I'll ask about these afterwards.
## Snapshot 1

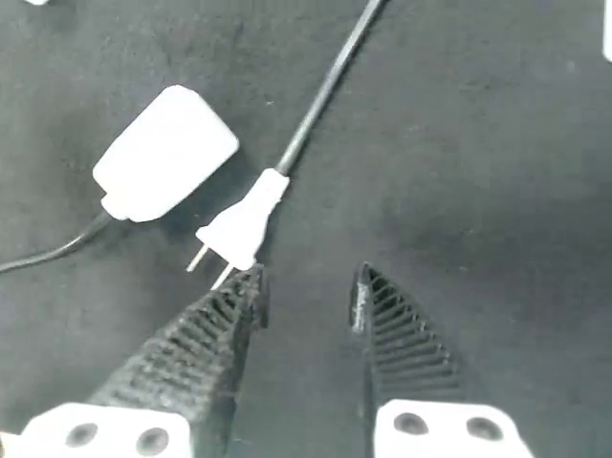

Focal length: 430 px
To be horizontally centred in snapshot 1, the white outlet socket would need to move right.
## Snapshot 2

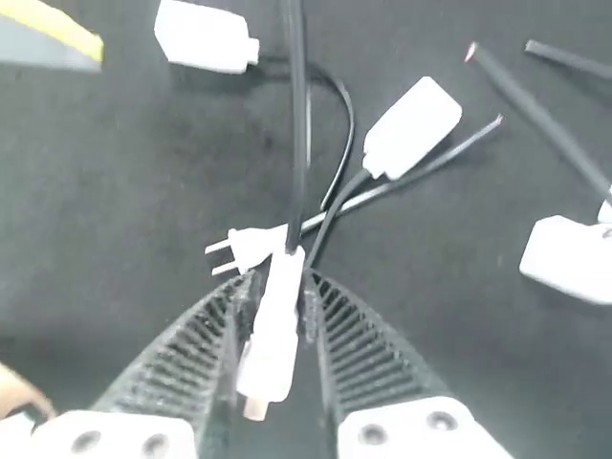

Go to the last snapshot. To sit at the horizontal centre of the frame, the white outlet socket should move left.
